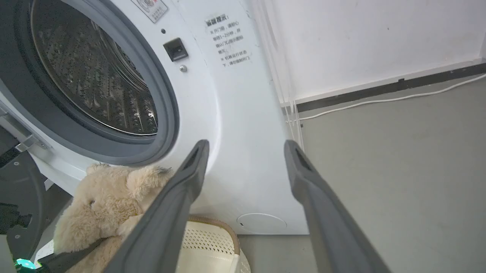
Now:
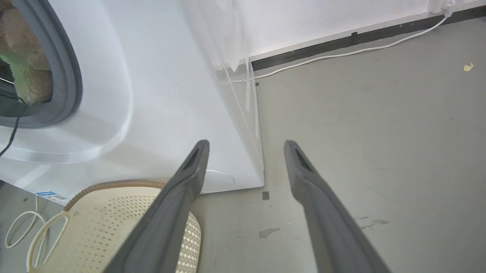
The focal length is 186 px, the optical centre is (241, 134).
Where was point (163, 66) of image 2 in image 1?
[250, 133]
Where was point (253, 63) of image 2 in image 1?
[297, 105]
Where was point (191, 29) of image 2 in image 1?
[279, 110]
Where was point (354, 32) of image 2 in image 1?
[401, 79]
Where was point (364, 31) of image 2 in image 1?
[412, 77]
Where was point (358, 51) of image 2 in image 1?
[407, 96]
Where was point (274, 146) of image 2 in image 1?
hidden
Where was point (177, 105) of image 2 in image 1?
[253, 160]
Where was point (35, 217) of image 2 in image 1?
hidden
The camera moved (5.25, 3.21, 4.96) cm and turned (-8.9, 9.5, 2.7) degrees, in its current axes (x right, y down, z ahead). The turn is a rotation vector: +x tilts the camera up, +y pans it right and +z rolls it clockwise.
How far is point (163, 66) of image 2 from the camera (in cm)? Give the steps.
Match in image 1: (250, 133)
Lens distortion: small
Corrected for the turn = (250, 133) rotated by (8.9, -9.5, -2.7) degrees = (218, 104)
Disparity in x = 218 - 163 = 55 px
Pixels from centre = 218 - 241 = -23 px
Depth = (focal length × move right - pixels from centre × move ahead) / disparity = (186 × 5.25 - (-23) × 4.96) / 55 = (976.5 - (-114.08)) / 55 = 1090.58 / 55 = 19.8 cm
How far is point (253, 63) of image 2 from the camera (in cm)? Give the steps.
Match in image 1: (297, 105)
Lens distortion: small
Corrected for the turn = (297, 105) rotated by (8.9, -9.5, -2.7) degrees = (264, 74)
Disparity in x = 264 - 253 = 11 px
Pixels from centre = 264 - 241 = 23 px
Depth = (focal length × move right - pixels from centre × move ahead) / disparity = (186 × 5.25 - 23 × 4.96) / 11 = (976.5 - 114.08) / 11 = 862.42 / 11 = 78.4 cm
